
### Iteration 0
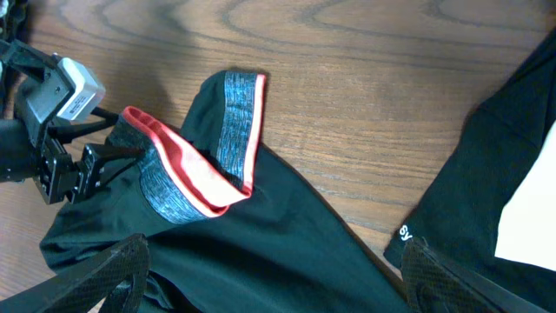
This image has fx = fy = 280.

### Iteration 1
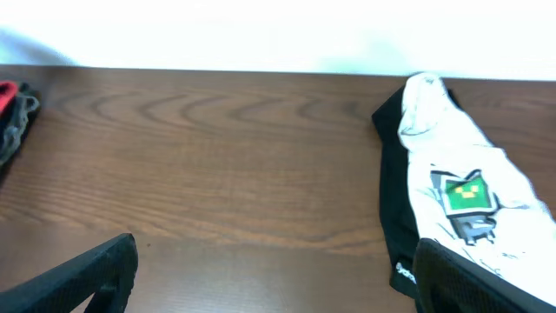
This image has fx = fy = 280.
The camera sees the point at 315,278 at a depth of 17.7 inches.
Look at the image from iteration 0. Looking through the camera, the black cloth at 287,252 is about 12.1 inches away.
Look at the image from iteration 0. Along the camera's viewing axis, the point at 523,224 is 9.4 inches out.
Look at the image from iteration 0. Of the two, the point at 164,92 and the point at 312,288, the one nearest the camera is the point at 312,288.
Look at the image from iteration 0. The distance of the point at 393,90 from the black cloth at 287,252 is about 8.1 inches.
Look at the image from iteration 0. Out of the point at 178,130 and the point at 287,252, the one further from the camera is the point at 178,130.
